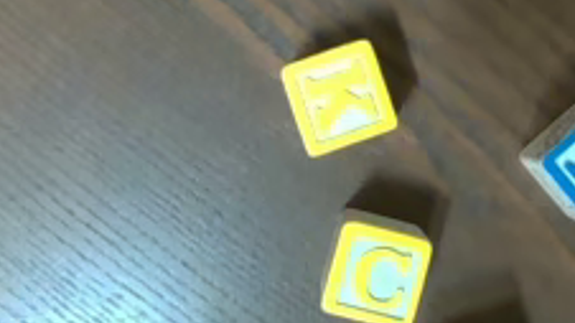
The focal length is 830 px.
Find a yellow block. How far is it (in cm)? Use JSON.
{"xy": [337, 92], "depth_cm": 26.1}
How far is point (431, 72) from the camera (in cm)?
29.3
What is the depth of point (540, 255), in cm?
29.3
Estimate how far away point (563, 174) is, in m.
0.263
